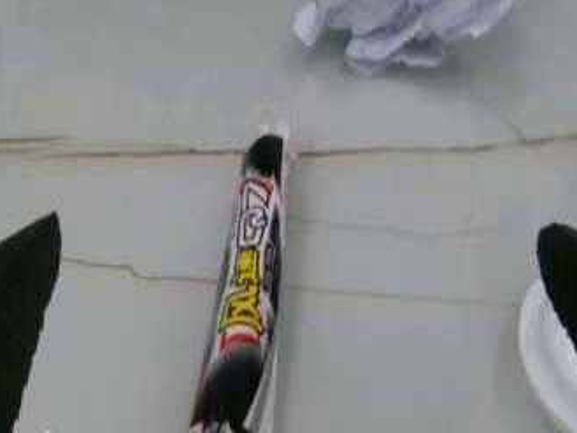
Depth to the spot at pixel 163,4, please. Answer in mm. Don't use digits. -> five hundred thirty-nine millimetres
Depth to the spot at pixel 299,423, please. Answer in mm. Don't use digits. -> two hundred sixty-six millimetres
Depth to the spot at pixel 495,309, please. Answer in mm. Don't use digits. -> two hundred ninety-four millimetres
Depth to the spot at pixel 72,277, please. Answer in mm. Don't use digits. -> three hundred forty millimetres
Depth to the spot at pixel 53,347, please. Answer in mm. Don't use digits. -> three hundred eight millimetres
Depth to the spot at pixel 193,58, please. Answer in mm. Don't use digits. -> four hundred seventy-four millimetres
So how far away from us is the spot at pixel 132,184 in this picture? Answer in mm. Don't use digits. -> three hundred eighty-six millimetres
Estimate the distance that separates the spot at pixel 53,347 and the spot at pixel 495,309. Answer in mm. Don't use digits. -> two hundred thirty-seven millimetres
